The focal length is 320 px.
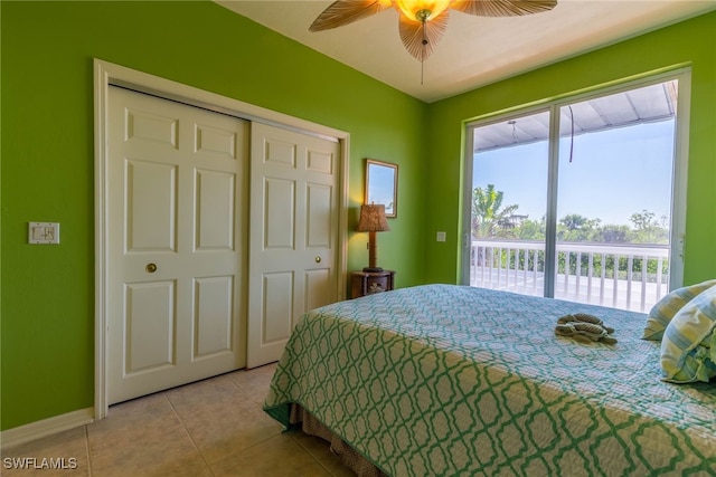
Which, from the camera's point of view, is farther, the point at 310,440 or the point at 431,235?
the point at 431,235

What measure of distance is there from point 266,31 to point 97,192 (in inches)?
65.9

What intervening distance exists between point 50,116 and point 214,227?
1019mm

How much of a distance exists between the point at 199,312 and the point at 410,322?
1603 mm

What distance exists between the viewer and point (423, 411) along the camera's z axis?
1110 millimetres

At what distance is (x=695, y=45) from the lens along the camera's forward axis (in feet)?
7.21

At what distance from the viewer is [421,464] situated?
3.59 feet

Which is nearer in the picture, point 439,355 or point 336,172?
point 439,355

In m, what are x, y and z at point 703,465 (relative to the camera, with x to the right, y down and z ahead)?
(0.71, 0.46, 0.65)

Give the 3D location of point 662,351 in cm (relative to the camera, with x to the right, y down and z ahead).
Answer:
(98, 36, 101)

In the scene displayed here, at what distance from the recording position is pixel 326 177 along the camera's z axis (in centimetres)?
291

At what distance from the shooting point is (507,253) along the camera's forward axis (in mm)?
3541

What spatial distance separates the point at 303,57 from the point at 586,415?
2.90m

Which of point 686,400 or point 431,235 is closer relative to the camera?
point 686,400

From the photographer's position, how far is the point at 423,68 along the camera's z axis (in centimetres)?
301

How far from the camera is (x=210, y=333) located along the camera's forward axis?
7.63ft

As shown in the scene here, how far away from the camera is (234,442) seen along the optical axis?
1618mm

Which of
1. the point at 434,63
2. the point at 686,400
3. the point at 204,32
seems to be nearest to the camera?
the point at 686,400

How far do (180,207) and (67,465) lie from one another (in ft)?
4.70

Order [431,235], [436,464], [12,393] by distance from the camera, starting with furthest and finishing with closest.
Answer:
[431,235] > [12,393] > [436,464]

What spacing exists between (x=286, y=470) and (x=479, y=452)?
0.94 meters

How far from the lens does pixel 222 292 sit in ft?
7.77

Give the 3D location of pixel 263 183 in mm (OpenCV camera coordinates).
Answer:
(-749, -434, 2508)
